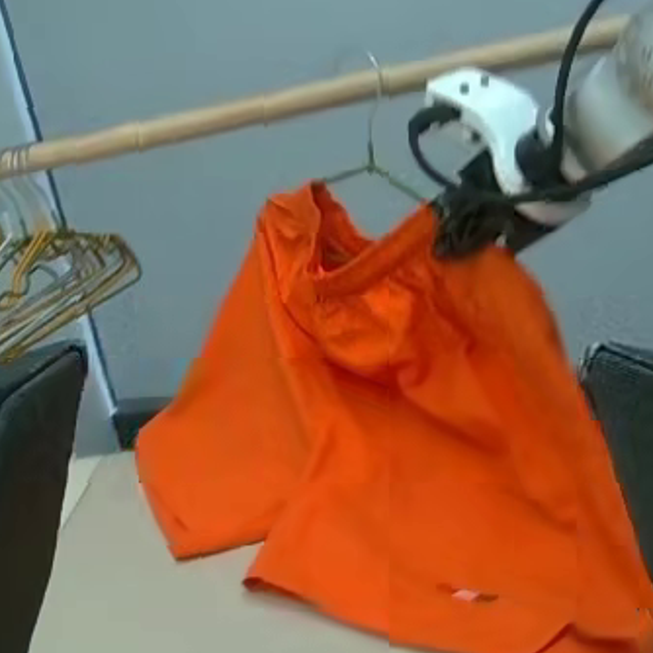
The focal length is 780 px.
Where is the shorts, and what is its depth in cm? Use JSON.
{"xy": [391, 425], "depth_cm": 59.5}
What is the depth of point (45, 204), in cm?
77.3
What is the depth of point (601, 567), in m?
0.445
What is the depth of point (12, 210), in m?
0.780
